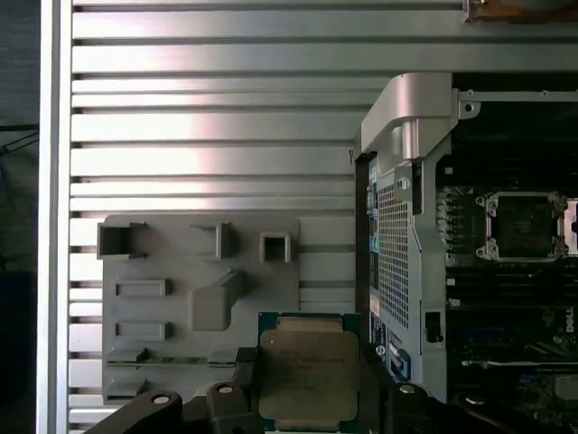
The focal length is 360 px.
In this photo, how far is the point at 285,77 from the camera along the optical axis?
411 millimetres

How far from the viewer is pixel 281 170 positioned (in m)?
0.41

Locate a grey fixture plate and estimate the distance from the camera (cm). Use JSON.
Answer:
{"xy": [172, 317], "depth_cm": 39.6}

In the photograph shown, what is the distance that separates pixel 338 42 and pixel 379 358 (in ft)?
1.23

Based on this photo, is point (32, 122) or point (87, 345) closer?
point (87, 345)

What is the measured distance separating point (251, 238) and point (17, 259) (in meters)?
1.27

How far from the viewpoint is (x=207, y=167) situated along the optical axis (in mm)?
408

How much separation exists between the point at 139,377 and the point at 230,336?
0.11 metres

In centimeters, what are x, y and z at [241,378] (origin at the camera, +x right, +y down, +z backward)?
(-1.6, 5.5, -12.5)

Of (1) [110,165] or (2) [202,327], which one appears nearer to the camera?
(2) [202,327]

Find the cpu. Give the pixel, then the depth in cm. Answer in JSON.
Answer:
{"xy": [308, 371], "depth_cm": 15.2}

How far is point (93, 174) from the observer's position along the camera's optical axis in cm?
40.8

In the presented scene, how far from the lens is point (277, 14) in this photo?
0.41 m

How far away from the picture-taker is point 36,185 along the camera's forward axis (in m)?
1.28

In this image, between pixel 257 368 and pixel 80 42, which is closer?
pixel 257 368

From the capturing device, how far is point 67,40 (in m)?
0.41

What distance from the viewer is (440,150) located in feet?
0.82

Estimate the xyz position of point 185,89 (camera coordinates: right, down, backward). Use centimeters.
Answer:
(-11.7, -15.2, -41.1)

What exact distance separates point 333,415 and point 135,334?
0.30 m
